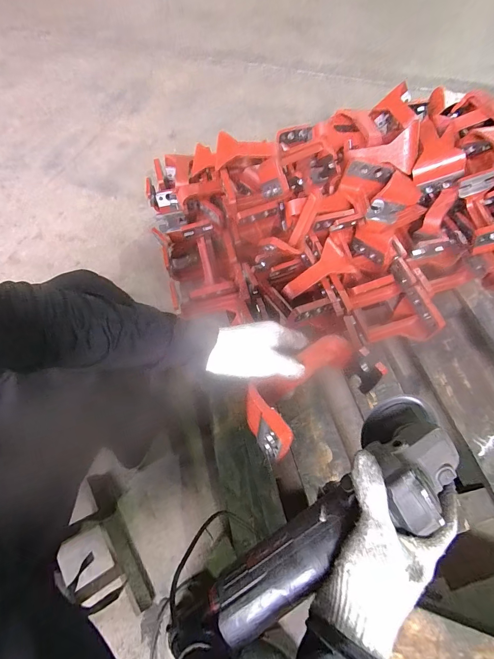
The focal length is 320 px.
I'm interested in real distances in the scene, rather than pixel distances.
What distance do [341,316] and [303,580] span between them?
0.479 m

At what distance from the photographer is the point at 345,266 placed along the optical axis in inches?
26.28

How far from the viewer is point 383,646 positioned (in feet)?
0.738

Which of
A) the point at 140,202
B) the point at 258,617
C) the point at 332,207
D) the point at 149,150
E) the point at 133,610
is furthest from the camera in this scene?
the point at 149,150

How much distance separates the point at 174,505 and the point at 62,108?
5.474 ft

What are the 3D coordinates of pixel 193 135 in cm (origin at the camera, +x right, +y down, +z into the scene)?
(-21.8, -78.6, 129.6)

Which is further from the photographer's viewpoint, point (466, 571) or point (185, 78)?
point (185, 78)

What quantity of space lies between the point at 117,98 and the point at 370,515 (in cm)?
178.9

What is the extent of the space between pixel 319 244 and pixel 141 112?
1.152 meters

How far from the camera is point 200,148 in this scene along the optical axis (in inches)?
35.02

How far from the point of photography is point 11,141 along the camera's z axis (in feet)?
4.411

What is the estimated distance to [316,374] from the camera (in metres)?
0.672

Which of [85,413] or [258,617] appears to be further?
[85,413]

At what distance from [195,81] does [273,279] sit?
1.228 m

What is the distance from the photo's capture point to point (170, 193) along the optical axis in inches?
34.30

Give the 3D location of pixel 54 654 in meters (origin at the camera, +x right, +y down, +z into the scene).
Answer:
(-0.199, 0.336, 0.331)

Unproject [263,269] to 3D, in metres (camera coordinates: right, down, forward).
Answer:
(0.037, -0.134, 0.721)

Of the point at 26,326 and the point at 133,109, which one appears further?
the point at 133,109

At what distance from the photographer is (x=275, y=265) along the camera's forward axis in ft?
2.343

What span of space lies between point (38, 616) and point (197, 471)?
38.3cm

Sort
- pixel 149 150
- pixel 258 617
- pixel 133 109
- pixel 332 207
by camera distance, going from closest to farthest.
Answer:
pixel 258 617 → pixel 332 207 → pixel 149 150 → pixel 133 109

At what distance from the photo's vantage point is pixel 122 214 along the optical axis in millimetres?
1114

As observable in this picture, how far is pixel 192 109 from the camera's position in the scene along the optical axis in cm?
135.7
